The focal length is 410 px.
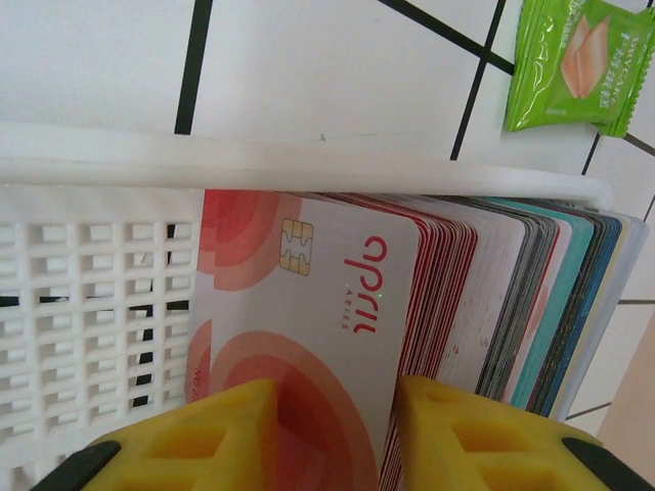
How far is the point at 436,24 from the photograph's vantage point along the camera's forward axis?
0.431 ft

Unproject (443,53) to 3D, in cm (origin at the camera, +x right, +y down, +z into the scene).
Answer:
(4.0, -6.7, 13.7)

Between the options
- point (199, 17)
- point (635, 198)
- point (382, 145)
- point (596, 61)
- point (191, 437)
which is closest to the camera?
point (191, 437)

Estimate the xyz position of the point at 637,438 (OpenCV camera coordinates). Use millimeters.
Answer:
(283, 172, 365)

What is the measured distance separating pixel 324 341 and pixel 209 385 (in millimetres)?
50

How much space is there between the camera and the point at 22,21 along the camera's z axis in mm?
80

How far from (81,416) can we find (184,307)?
0.130 ft

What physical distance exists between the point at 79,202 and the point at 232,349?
5.1 cm

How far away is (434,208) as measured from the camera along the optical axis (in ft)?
0.314

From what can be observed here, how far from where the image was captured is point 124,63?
0.299 feet

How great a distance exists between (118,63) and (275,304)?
6.5 cm

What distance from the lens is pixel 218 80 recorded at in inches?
4.04

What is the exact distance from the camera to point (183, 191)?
0.351ft

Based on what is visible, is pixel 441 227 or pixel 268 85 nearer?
pixel 441 227

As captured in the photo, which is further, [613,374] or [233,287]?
[613,374]

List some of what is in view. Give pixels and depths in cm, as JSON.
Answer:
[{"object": "green snack packet", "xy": [573, 67], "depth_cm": 15.2}, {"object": "credit cards", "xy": [491, 276], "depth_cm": 9.2}]

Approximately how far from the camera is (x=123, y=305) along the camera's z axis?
106 millimetres

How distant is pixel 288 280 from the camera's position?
87mm
